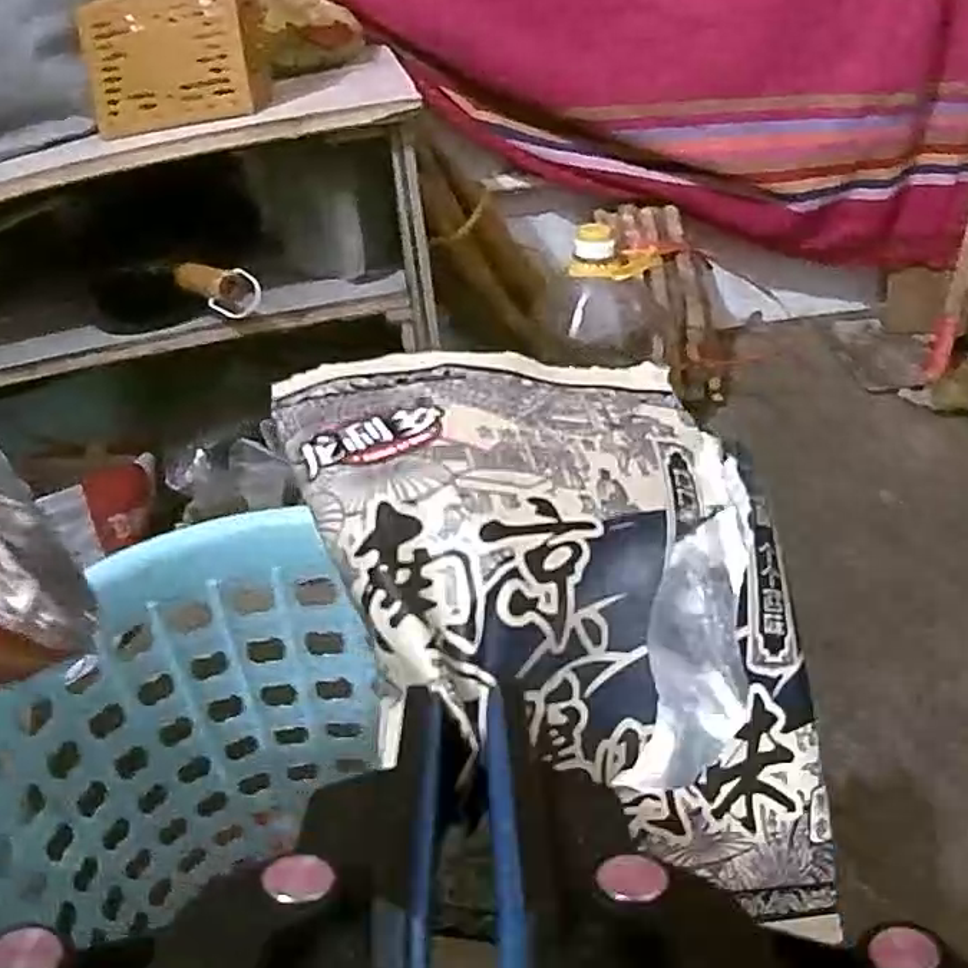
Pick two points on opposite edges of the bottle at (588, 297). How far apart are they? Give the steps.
Actual size ≈ 12.9 cm
Opposite edges: (544, 309), (644, 284)
Size in the image = √((644 − 544)² + (309 − 284)²) = 103 px
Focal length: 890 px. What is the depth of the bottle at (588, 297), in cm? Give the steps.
Distance = focal length × actual size ÷ size in the image = 890 × 12.9 ÷ 103 = 111.5 cm
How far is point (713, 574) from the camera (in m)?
0.144
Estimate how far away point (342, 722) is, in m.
0.354
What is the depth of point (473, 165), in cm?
114.4
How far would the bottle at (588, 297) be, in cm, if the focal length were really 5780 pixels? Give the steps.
Distance = focal length × actual size ÷ size in the image = 5780 × 12.9 ÷ 103 = 723.9 cm
